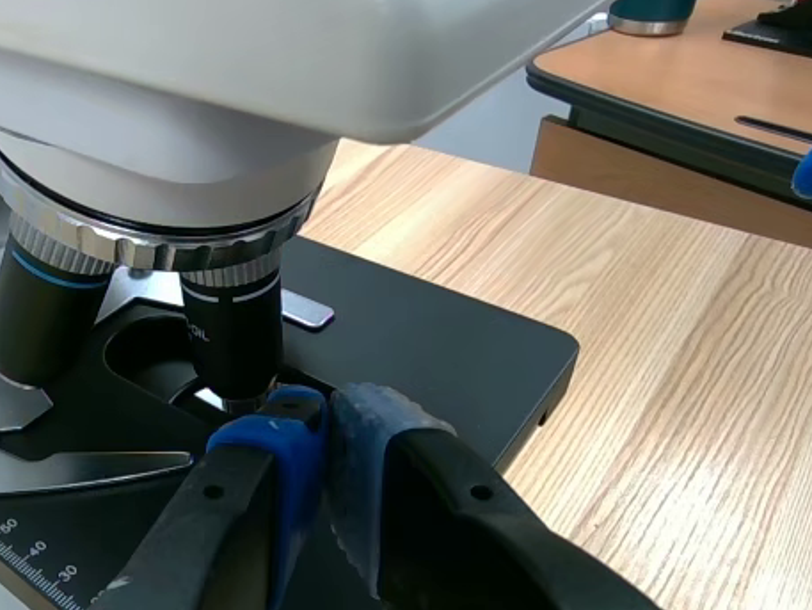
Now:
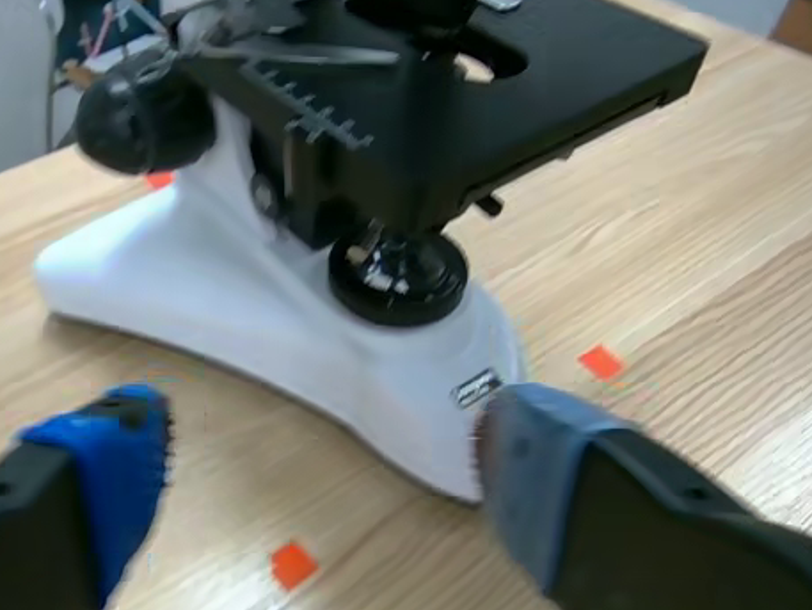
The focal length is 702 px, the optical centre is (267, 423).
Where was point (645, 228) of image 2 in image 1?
hidden
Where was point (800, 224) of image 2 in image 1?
[648, 374]
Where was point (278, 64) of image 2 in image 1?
[8, 506]
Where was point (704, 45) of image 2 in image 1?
[566, 347]
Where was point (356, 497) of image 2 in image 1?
out of view
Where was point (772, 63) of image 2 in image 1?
[559, 201]
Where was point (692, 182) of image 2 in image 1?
hidden
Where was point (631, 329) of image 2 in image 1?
hidden
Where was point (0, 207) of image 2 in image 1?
out of view
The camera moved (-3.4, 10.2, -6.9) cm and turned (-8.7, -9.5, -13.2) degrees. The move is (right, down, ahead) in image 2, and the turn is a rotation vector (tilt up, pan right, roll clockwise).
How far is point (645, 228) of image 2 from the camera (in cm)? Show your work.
Same point in image 1: hidden, so can't triangulate
Depth ≈ 46.1 cm
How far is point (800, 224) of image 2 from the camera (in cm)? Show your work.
Same point in image 1: (648, 374)
Lens distortion: too large to triangulate
Depth ≈ 45.9 cm
